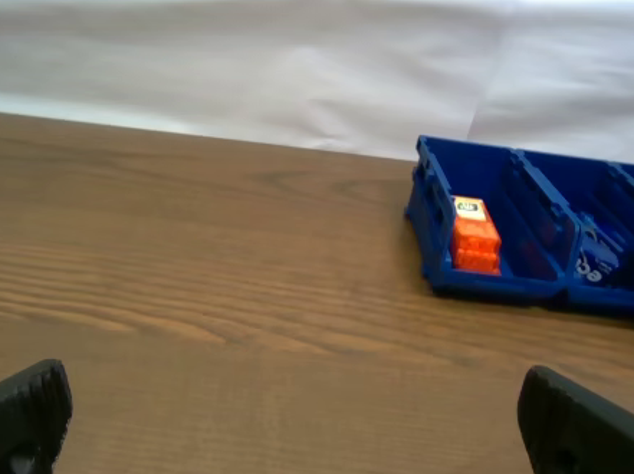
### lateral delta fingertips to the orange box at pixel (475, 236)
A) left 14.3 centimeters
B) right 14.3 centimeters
B) right 14.3 centimeters

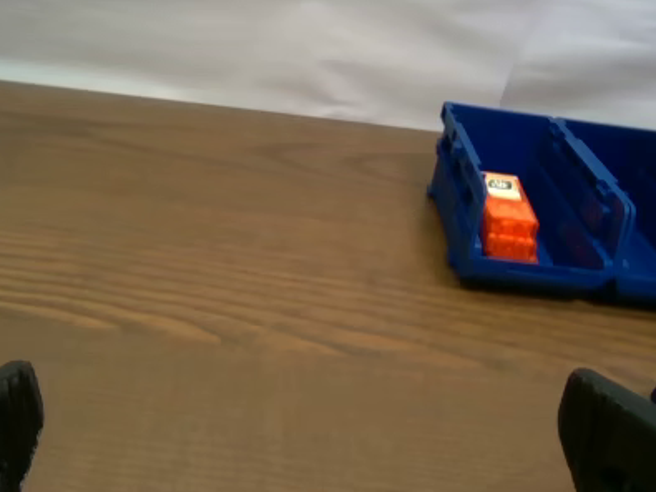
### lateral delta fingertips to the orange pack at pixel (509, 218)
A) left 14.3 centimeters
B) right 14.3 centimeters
B) right 14.3 centimeters

